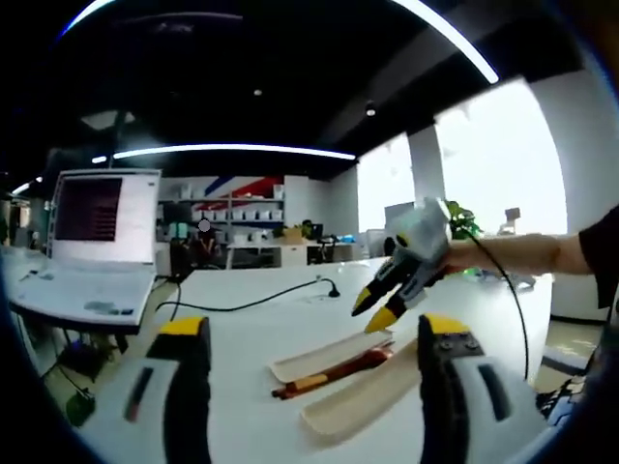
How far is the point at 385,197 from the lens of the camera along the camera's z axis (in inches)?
137.38

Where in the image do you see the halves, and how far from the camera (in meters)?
(328, 356), 0.289 meters

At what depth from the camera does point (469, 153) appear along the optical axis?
1912 millimetres

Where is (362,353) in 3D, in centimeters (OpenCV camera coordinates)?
(7.7, 20.5, 28.6)

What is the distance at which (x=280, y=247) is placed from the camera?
111.60 inches

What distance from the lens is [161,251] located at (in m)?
2.668

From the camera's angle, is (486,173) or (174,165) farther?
(174,165)

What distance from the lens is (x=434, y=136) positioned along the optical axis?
7.726ft

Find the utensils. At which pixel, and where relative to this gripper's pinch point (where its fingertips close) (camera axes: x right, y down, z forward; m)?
(333, 375), offset (0.026, 0.151, 0.103)

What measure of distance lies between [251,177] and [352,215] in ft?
8.571

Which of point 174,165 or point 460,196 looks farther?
point 174,165

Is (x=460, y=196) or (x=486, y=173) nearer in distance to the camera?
(x=486, y=173)

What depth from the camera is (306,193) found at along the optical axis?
5.194 m

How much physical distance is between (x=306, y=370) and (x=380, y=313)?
14.0 centimetres

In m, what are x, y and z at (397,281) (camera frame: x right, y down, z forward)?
(0.121, 0.076, 0.275)

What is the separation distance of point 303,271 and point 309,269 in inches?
2.11

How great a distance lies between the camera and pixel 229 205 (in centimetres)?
441.5

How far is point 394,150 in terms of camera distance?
321.0cm

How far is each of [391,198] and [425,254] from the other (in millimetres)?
3382
